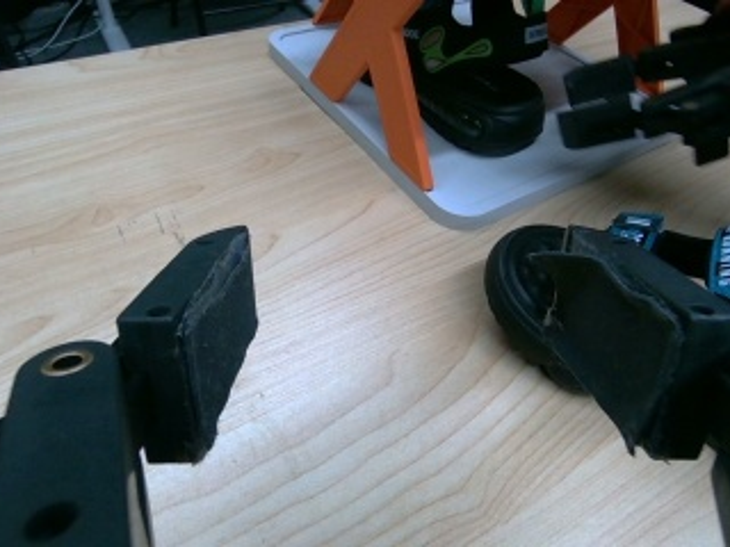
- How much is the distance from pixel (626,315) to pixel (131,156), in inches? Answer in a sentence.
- Between pixel (626,315) and pixel (131,156), the distance is 12.2 inches.
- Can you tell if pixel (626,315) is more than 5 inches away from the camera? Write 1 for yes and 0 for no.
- 0
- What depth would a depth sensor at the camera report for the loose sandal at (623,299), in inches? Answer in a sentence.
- In this image, the depth of the loose sandal at (623,299) is roughly 3.3 inches.
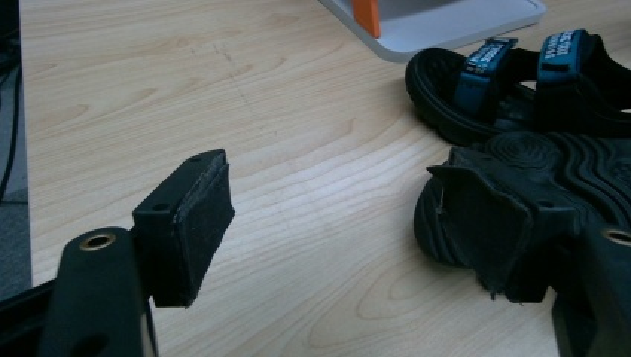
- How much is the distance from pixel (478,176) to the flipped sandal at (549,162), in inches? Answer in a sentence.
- Between pixel (478,176) and the flipped sandal at (549,162), the distance is 5.1 inches.
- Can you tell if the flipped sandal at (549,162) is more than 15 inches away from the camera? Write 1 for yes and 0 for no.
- 0
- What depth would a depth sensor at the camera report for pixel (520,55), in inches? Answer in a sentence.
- In this image, the depth of pixel (520,55) is roughly 9.1 inches.
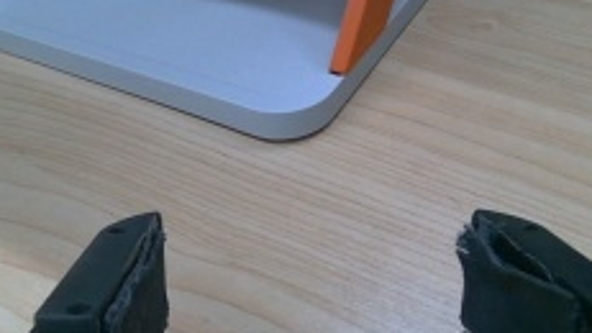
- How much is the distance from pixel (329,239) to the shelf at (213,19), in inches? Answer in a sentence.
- Between pixel (329,239) and the shelf at (213,19), the distance is 4.8 inches.
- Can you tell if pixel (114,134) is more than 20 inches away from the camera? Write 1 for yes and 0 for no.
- 0
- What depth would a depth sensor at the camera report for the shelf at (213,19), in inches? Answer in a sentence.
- In this image, the depth of the shelf at (213,19) is roughly 9.7 inches.
